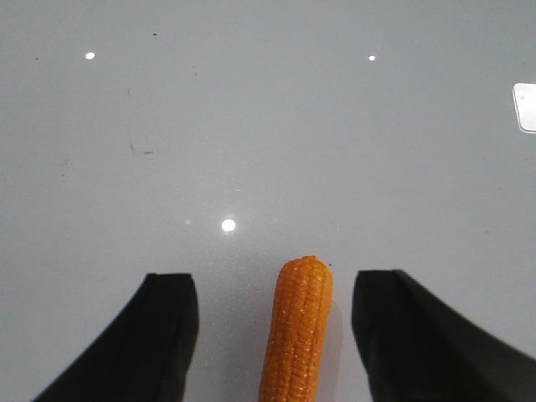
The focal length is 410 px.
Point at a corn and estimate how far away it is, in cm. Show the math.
Position in the image: (304, 288)
Edge pixels: (270, 326), (324, 334)
Span in the image = √((324 - 270)² + (334 - 326)²) = 55 px
True span ≈ 3.9 cm
Distance = focal length × true span / span in the image = 410 × 3.9 / 55 = 29.1 cm
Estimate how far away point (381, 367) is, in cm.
9.3
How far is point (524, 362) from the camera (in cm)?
7.4
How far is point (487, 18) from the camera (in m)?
0.559
